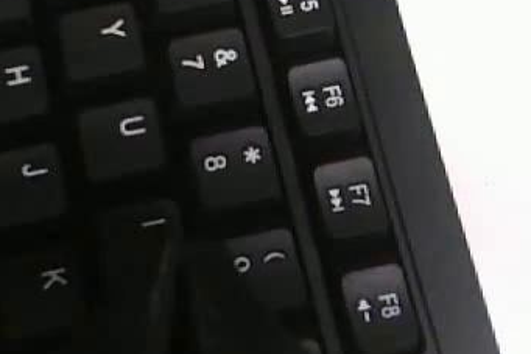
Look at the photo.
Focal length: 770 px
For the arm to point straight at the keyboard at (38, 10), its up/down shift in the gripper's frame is 0.042 m up.
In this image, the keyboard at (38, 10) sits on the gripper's left.
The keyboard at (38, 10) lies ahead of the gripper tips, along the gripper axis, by 0.043 m.
